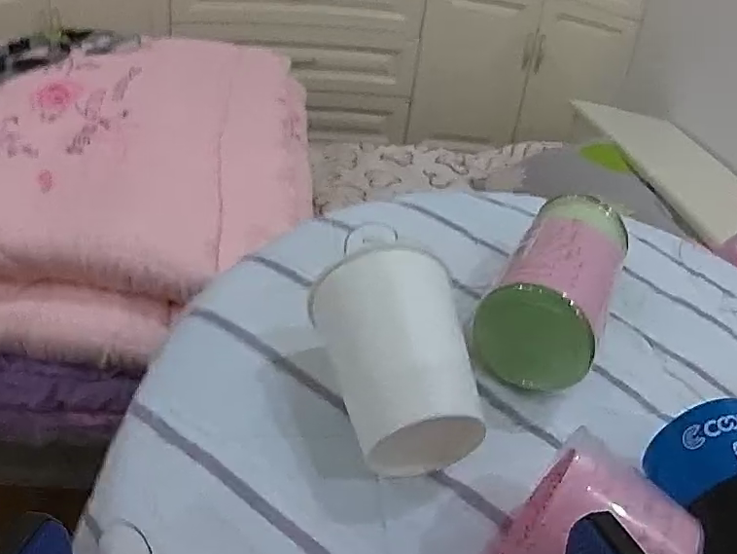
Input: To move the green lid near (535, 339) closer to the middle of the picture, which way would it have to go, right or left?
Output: left
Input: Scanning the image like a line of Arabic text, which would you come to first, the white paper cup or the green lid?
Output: the green lid
